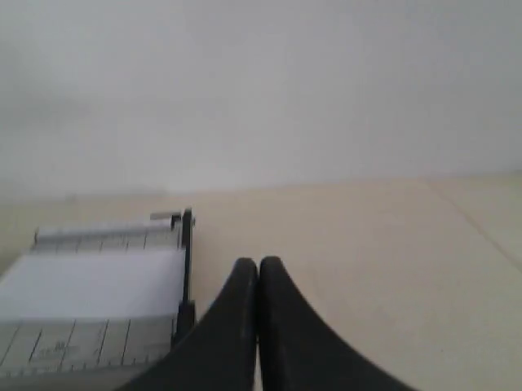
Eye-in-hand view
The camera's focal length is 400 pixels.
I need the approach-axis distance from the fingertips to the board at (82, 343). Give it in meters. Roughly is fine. About 0.18 m.
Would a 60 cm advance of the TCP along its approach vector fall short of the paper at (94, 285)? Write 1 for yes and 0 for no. 0
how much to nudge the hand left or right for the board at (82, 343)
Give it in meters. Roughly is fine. Left: 0.15 m.
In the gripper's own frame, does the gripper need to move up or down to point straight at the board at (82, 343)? Down.
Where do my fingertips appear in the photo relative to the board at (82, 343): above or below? Above.
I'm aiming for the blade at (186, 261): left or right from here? Left.
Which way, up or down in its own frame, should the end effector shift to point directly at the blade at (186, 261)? Down.
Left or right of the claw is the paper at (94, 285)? Left.
